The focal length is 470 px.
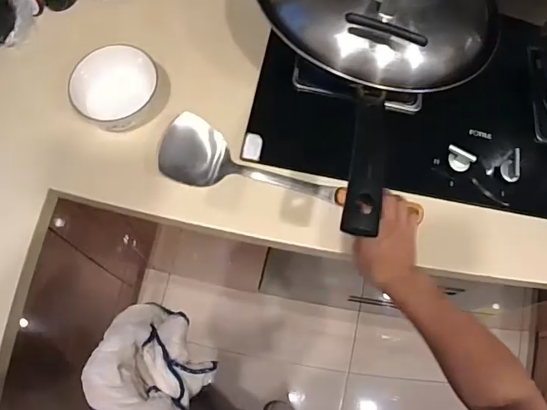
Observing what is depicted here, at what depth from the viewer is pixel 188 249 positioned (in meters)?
1.408

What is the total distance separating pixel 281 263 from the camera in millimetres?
1444

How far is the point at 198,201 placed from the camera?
641 mm

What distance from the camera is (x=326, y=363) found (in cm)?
131.7

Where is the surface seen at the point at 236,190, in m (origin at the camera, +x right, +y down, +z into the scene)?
(-0.051, -0.021, 0.651)

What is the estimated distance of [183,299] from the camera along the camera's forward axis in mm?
1382

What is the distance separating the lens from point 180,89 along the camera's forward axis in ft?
2.234

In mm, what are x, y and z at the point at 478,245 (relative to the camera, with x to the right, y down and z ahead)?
(303, 66, 652)

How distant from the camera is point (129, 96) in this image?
0.635 m

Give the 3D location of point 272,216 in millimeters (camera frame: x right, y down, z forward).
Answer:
(-2, 16, 643)

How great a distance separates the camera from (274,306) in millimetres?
1424

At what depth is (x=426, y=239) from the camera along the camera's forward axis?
64.4 cm
